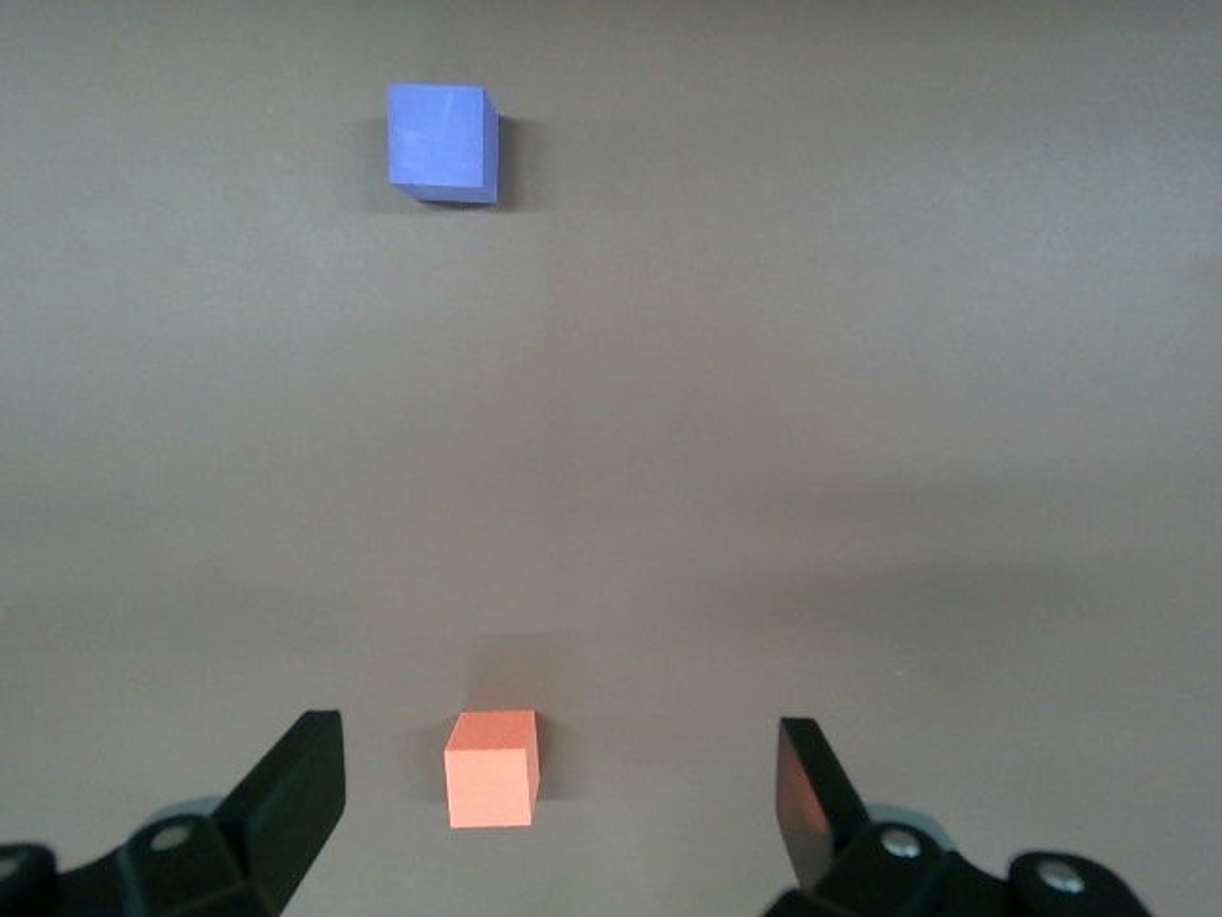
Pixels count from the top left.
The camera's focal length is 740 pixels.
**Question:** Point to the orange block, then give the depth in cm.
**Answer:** x=493, y=767, 53.9 cm

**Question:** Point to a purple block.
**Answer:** x=443, y=144

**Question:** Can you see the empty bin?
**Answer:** no

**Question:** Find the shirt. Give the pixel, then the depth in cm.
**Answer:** no shirt visible

